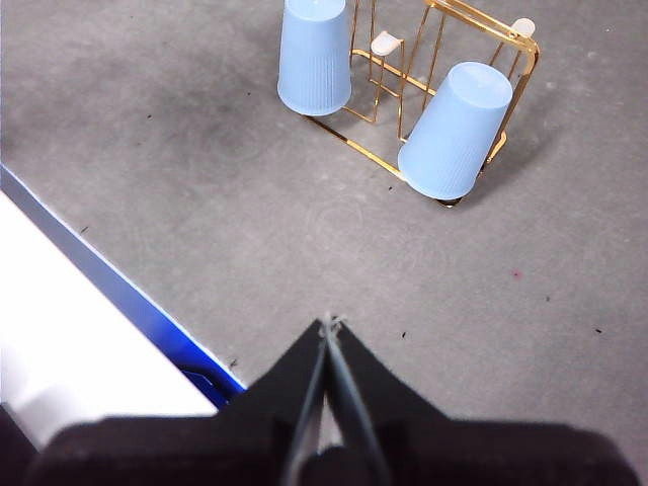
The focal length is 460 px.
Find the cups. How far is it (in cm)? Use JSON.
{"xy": [315, 55], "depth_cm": 43.0}
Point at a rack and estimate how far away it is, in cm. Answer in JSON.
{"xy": [477, 21], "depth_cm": 37.0}
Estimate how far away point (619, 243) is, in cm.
47.8
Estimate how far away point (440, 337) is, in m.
0.433
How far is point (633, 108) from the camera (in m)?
0.554
